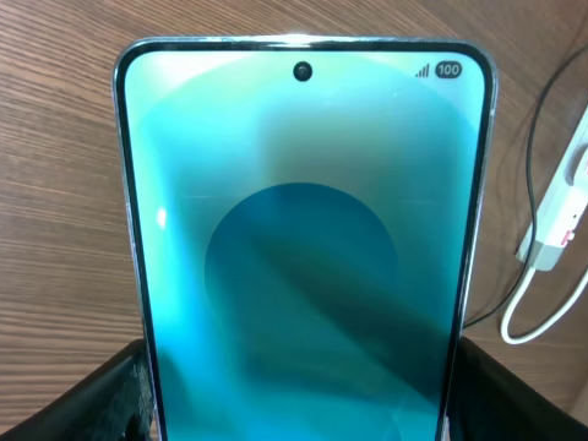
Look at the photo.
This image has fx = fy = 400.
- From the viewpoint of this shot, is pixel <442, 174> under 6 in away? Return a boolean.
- true
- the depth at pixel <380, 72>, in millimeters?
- 72 mm
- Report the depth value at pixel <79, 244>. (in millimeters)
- 247 mm
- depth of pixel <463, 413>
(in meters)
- 0.080 m
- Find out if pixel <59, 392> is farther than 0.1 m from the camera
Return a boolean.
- true
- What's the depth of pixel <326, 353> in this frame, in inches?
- 3.5 in
